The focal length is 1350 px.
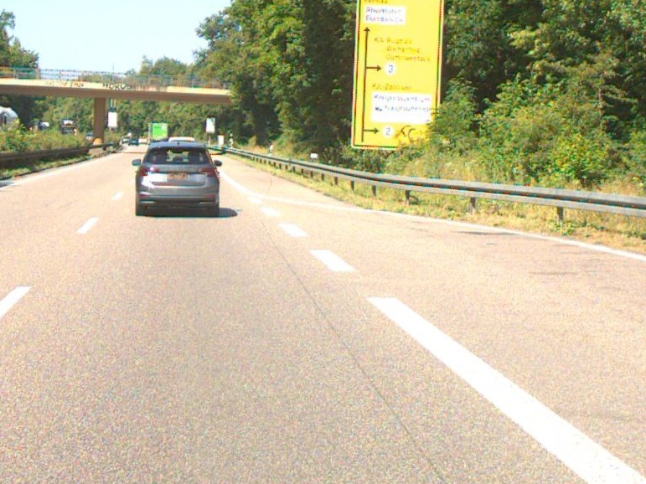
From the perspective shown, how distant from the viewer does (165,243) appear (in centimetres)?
1982

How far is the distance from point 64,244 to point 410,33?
97.7 ft

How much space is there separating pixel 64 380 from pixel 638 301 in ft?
23.0

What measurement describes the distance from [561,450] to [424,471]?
920 mm

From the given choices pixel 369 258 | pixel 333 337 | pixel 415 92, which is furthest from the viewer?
pixel 415 92

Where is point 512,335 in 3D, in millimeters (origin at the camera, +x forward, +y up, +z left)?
(11128, -706, -1516)

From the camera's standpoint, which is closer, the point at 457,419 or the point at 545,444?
the point at 545,444

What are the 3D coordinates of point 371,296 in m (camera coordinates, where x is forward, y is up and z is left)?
(13.58, -0.52, -0.48)

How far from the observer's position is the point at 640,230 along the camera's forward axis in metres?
22.7

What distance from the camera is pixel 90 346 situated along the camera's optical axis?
9976mm

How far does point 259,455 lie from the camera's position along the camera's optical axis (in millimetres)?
6667

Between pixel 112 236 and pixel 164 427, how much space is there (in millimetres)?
14154

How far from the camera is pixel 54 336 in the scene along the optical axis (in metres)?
10.6

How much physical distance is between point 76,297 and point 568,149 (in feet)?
58.5

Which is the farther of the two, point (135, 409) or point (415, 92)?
point (415, 92)

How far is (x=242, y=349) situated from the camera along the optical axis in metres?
9.96

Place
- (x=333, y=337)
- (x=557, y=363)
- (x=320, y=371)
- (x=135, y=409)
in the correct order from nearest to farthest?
1. (x=135, y=409)
2. (x=320, y=371)
3. (x=557, y=363)
4. (x=333, y=337)

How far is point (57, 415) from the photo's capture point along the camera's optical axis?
7578 millimetres

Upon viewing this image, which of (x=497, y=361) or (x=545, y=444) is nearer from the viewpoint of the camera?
(x=545, y=444)

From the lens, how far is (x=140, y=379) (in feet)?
28.0

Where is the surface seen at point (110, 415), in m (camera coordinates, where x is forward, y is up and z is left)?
(7.52, -0.92, 1.18)

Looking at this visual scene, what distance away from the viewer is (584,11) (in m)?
38.3

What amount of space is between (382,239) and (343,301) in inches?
320
